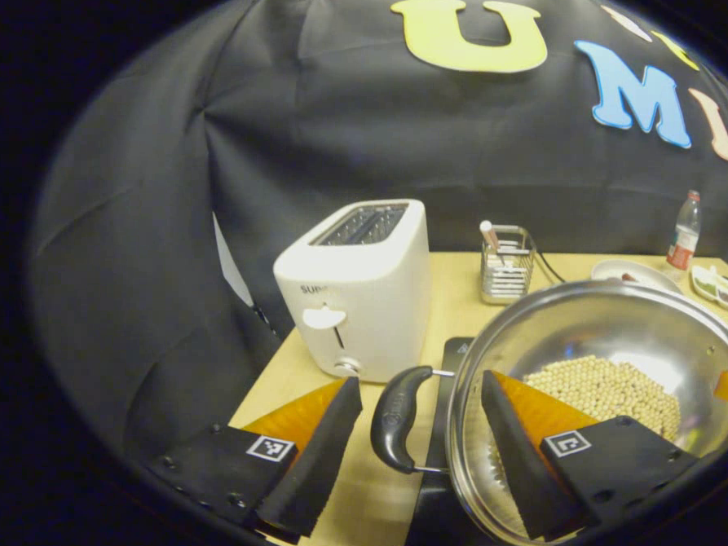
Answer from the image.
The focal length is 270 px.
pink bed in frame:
no
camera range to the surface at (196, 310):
49.7 cm
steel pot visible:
yes
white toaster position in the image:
(356, 297)
